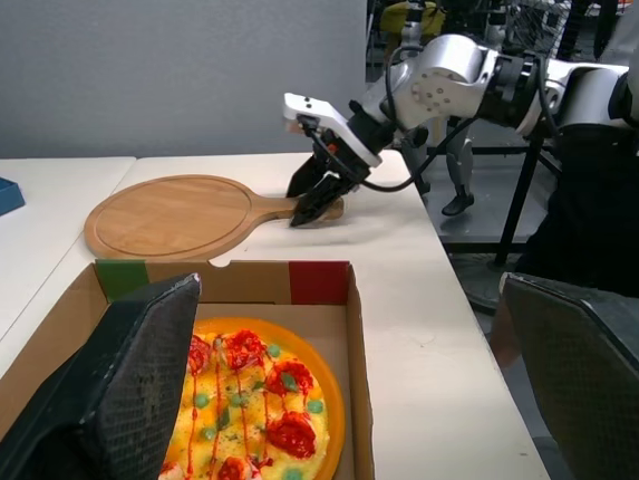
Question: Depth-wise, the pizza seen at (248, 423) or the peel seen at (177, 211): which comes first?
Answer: pizza

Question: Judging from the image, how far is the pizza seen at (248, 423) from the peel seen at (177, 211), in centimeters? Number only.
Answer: 33.1

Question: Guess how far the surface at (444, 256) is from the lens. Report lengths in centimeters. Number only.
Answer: 44.3

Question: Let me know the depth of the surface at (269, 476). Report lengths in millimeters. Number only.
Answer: 239

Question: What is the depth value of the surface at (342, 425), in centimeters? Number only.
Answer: 27.2

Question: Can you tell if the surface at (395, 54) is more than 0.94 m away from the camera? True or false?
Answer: False

